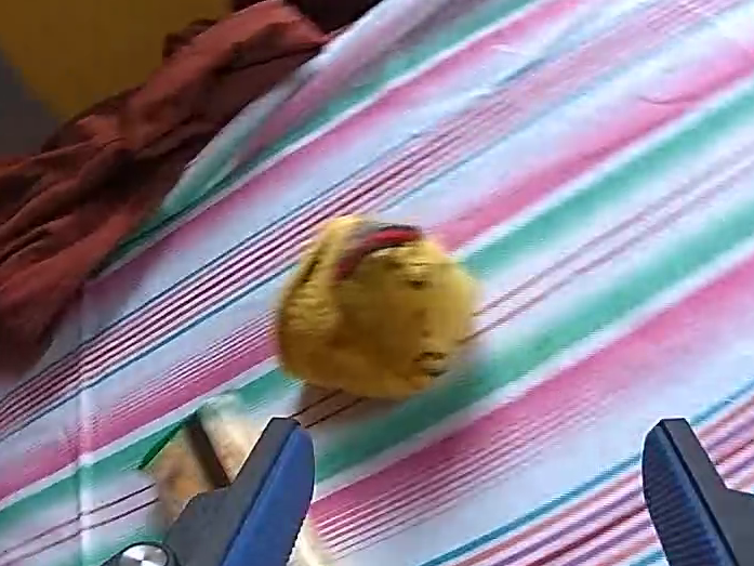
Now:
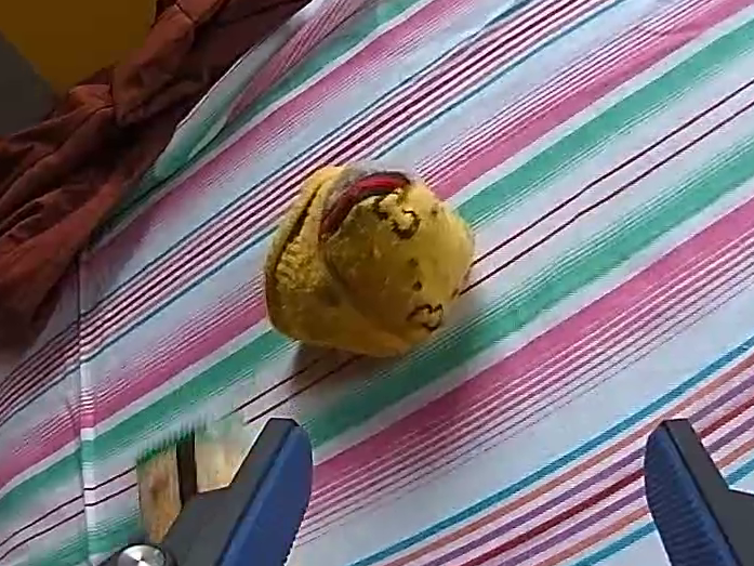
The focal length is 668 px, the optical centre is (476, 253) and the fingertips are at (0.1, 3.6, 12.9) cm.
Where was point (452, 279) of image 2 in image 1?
[457, 329]
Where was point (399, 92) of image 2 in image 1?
[409, 146]
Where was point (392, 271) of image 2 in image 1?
[400, 319]
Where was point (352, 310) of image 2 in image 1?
[359, 353]
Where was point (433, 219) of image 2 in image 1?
[442, 271]
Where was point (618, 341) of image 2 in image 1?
[612, 392]
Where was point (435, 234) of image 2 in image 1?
[444, 286]
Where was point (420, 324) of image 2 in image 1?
[424, 370]
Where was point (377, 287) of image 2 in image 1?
[384, 333]
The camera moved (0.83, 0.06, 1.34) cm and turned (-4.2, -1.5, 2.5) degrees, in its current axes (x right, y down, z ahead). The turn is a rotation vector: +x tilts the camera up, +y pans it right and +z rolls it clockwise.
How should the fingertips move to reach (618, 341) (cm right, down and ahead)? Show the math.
Match in image 1: (612, 392)
Lens distortion: too large to triangulate
Estimated depth ≈ 19.8 cm
Right of the camera = (x - centre x) · depth / focal length = (618 - 476) · 19.8 / 668 = 4.2 cm
Down from the camera = (y - centre y) · depth / focal length = (341 - 253) · 19.8 / 668 = 2.6 cm
Offset = (right, down, depth) - fingertips = (4.2, 2.6, 19.8) - (0.1, 3.6, 12.9) = (4.1, -1.0, 6.9) cm
Is that point where the fingertips would close? no
